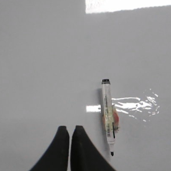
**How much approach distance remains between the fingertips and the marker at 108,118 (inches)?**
9.0

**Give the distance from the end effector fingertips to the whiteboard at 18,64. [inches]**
12.8

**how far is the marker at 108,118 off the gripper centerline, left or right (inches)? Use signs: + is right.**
2.8

